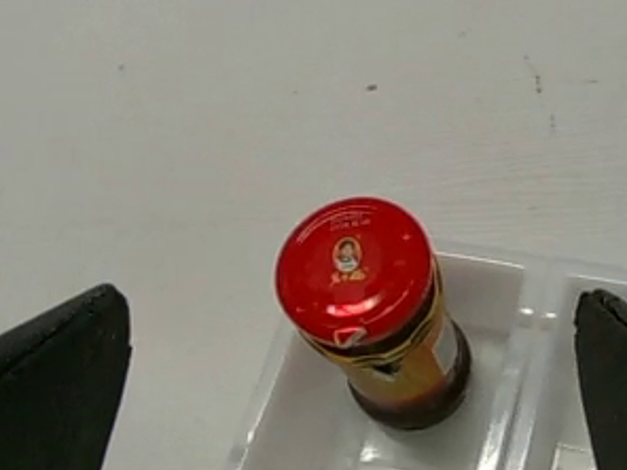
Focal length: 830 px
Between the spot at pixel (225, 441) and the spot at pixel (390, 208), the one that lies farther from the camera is the spot at pixel (225, 441).
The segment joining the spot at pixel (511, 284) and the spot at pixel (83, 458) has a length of 28.3 centimeters.
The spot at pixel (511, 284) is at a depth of 38.4 centimeters.
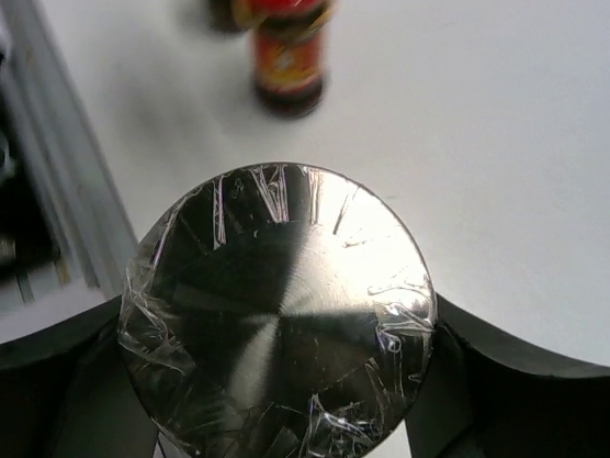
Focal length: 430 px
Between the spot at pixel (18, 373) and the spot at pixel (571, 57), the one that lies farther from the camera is the spot at pixel (571, 57).
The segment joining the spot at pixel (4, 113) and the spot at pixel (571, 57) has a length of 53.2 centimeters.
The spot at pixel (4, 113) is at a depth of 38.5 centimeters.
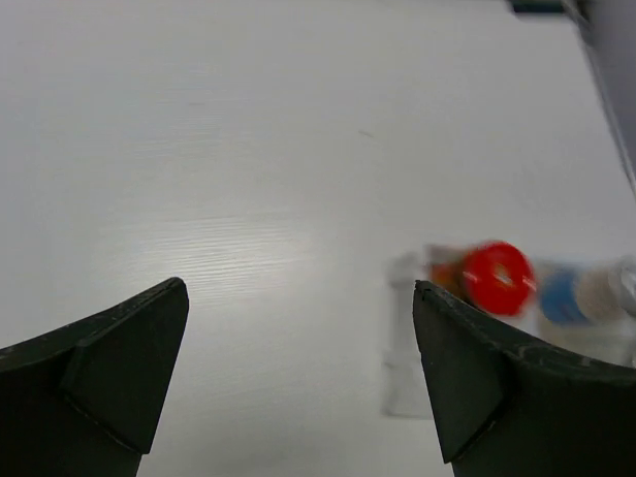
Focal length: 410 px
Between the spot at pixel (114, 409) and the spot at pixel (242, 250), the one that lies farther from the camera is the spot at pixel (242, 250).
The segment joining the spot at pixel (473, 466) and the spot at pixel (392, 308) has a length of 37.2 centimeters.
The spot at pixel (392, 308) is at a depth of 46.1 centimeters.
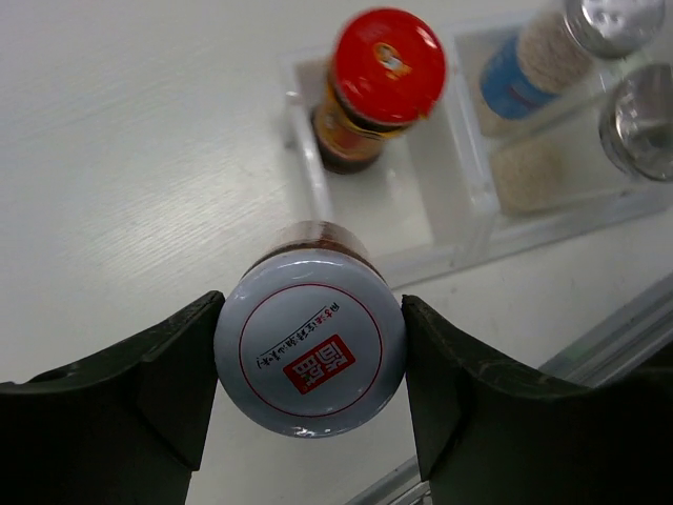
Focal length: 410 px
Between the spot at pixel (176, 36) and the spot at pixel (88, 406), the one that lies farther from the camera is the spot at pixel (176, 36).
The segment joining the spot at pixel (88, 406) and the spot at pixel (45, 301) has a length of 30.9 centimeters.
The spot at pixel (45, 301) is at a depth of 31.4 centimeters.
